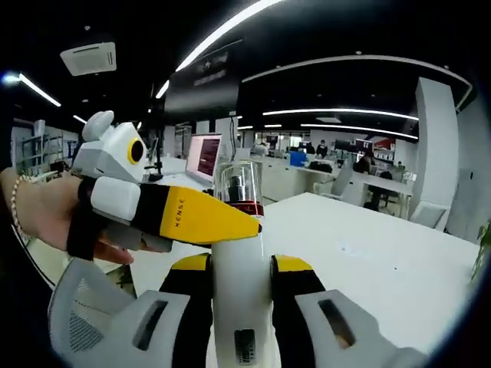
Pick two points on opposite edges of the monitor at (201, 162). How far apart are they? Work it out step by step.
Actual size ≈ 23.0 cm
Endpoints: (198, 178), (207, 134)
Apparent size = √((207 − 198)² + (178 − 134)²) = 45 px
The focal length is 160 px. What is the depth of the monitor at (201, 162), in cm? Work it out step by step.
Distance from the camera = focal length × actual size / apparent size = 160 × 23.0 / 45 = 81.8 cm
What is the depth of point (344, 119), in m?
4.87
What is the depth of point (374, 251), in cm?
41.7
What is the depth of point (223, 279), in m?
0.09
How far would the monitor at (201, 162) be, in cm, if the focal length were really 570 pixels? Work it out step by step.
Distance from the camera = focal length × actual size / apparent size = 570 × 23.0 / 45 = 291.3 cm
